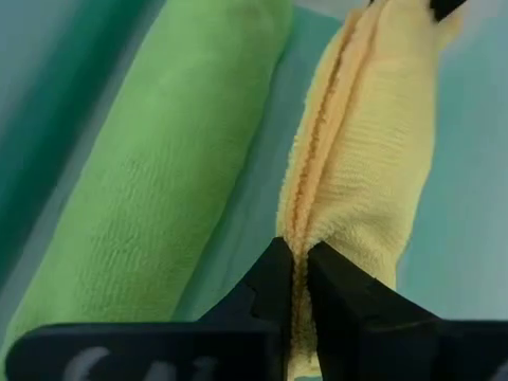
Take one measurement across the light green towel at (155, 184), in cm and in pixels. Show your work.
Physical size ≈ 5.2 cm
Edges: (91, 154), (220, 215)
Size in the image = √((220 - 91)² + (215 - 154)²) = 143 px
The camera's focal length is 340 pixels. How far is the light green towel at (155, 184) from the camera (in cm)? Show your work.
Distance = focal length · physical size / size in the image = 340 · 5.2 / 143 = 12.4 cm
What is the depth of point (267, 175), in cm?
16.4
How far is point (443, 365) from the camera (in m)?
0.04
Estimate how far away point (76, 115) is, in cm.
15.3
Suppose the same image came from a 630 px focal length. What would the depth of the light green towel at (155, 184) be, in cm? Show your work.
Distance = focal length · physical size / size in the image = 630 · 5.2 / 143 = 22.9 cm
